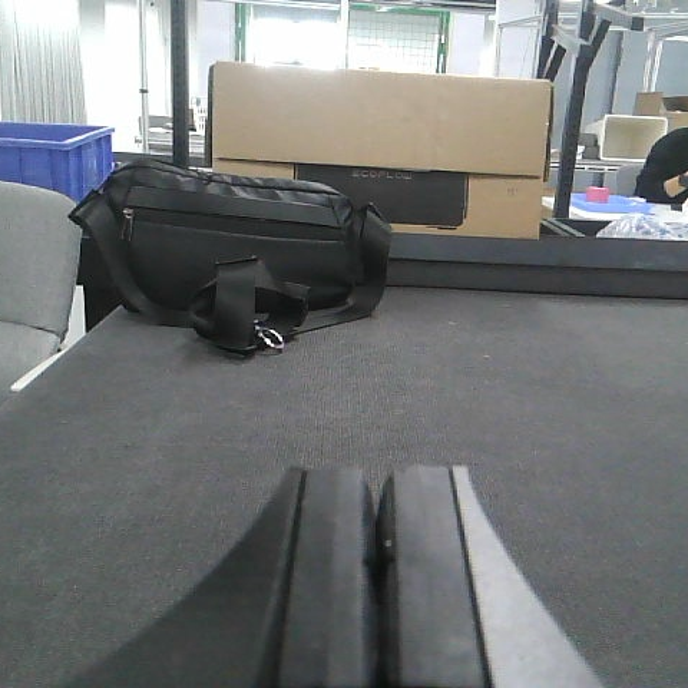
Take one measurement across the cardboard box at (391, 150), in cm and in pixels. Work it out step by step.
Real size ≈ 44.6 cm
Edges: (212, 140), (547, 160)
Apparent size = sqrt((547 - 212)^2 + (160 - 140)^2) = 336 px
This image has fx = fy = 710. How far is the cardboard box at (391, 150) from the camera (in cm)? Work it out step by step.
Depth = focal length * real size / apparent size = 710 * 44.6 / 336 = 94.2 cm
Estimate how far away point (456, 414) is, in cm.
57.2
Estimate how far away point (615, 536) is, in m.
0.416
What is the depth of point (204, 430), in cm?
52.8
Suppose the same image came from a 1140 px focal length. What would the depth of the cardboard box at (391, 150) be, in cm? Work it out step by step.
Depth = focal length * real size / apparent size = 1140 * 44.6 / 336 = 151.3 cm
